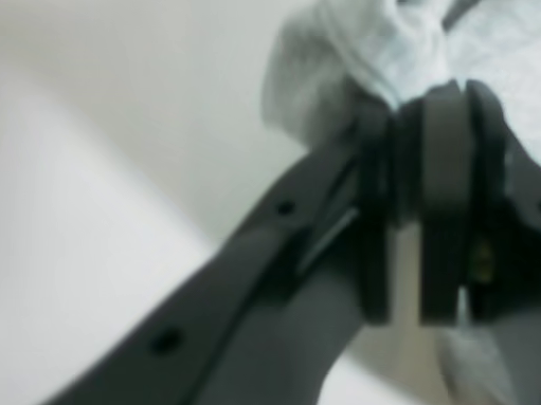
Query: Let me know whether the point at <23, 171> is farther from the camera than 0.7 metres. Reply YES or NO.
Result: NO
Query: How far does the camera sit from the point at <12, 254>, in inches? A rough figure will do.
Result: Roughly 14 inches
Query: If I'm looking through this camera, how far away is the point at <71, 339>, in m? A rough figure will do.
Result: Roughly 0.34 metres
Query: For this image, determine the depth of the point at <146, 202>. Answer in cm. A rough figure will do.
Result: Roughly 37 centimetres
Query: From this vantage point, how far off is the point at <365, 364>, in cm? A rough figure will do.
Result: Roughly 32 centimetres
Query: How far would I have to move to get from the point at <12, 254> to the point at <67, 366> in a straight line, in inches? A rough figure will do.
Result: Roughly 3 inches
